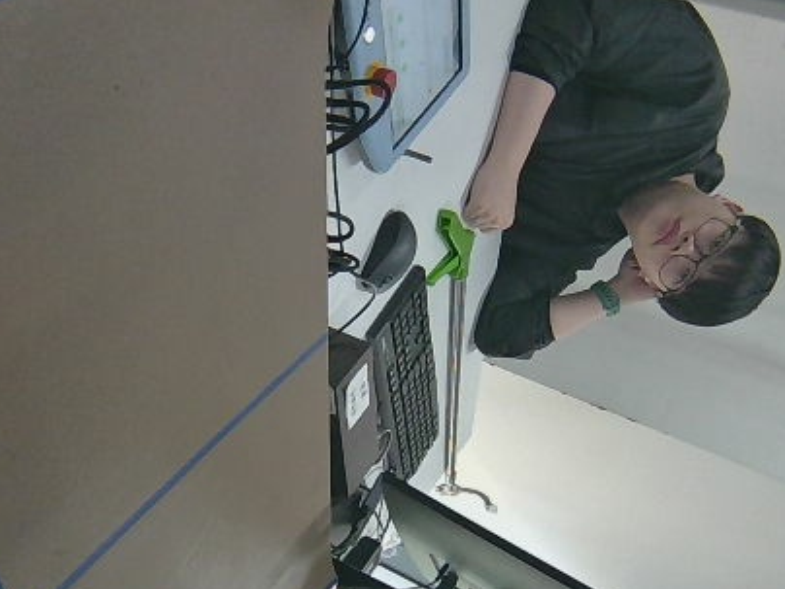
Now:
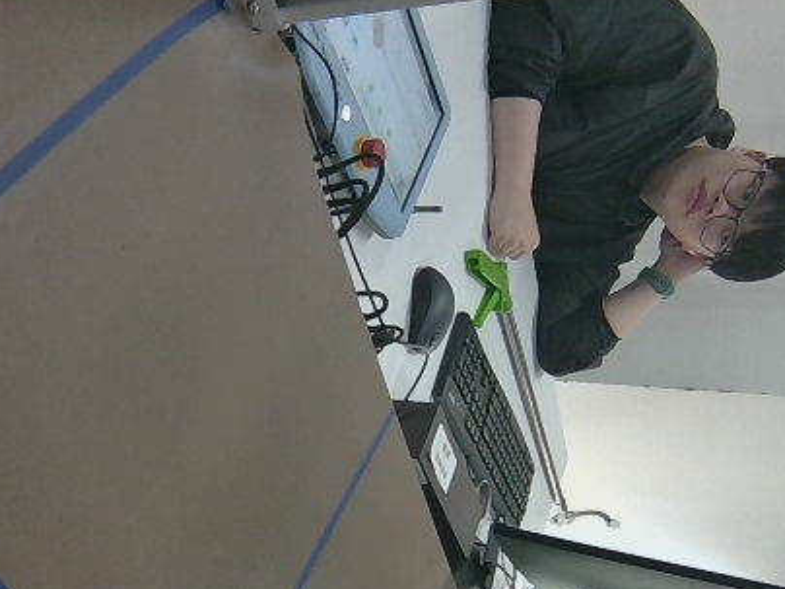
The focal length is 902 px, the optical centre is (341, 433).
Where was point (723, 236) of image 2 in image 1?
[681, 275]
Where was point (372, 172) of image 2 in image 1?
[377, 100]
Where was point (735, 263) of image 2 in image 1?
[682, 303]
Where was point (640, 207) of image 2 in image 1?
[615, 221]
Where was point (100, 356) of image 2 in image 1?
[60, 185]
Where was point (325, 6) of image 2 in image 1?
out of view
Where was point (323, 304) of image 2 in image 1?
[290, 210]
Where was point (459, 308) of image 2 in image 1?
[417, 261]
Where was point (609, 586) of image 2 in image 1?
[469, 560]
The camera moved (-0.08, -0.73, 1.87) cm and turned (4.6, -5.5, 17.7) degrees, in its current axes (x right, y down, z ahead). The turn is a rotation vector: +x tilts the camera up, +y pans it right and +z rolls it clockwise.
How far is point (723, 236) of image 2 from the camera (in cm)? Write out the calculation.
In image 1: (681, 275)
Lens distortion: small
Corrected for the turn = (681, 275) rotated by (-4.6, 5.5, -17.7) degrees = (721, 232)
Disparity in y = 232 - 236 = -4 px, too small to triangulate
Depth ≈ 139.3 cm
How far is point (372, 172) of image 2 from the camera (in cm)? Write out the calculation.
In image 1: (377, 100)
Lens distortion: small
Corrected for the turn = (377, 100) rotated by (-4.6, 5.5, -17.7) degrees = (371, 170)
Disparity in y = 170 - 172 = -2 px, too small to triangulate
Depth ≈ 91.0 cm
